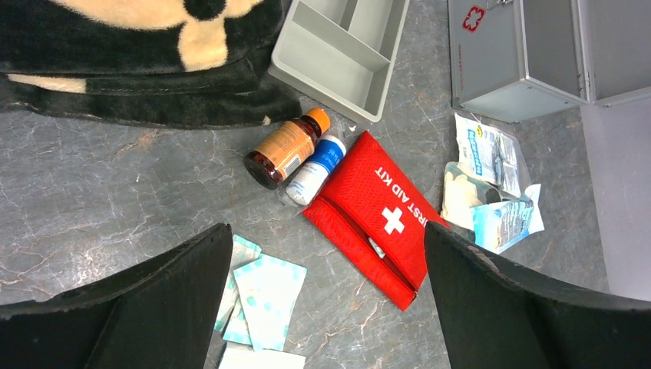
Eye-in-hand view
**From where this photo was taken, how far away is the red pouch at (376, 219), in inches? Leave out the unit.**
15.4

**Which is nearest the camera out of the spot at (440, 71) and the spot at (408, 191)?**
spot at (408, 191)

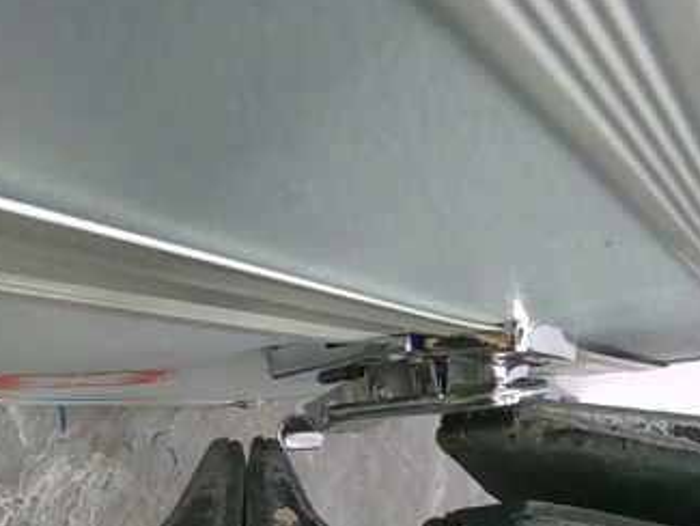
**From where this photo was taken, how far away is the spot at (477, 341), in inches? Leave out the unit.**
5.5

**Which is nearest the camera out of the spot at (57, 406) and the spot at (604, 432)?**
spot at (604, 432)

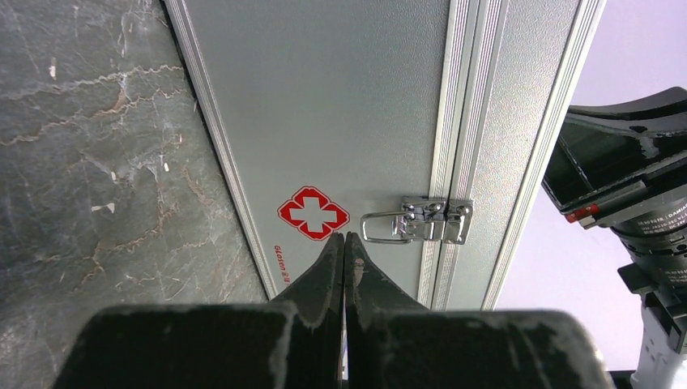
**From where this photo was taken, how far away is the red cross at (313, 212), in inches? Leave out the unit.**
7.7

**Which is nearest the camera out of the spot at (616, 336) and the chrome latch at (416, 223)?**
chrome latch at (416, 223)

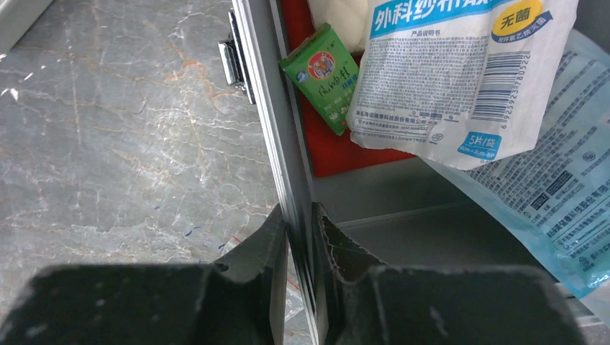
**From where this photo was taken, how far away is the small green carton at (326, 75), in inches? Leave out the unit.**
6.8

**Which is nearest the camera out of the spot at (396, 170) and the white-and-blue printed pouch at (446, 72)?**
white-and-blue printed pouch at (446, 72)

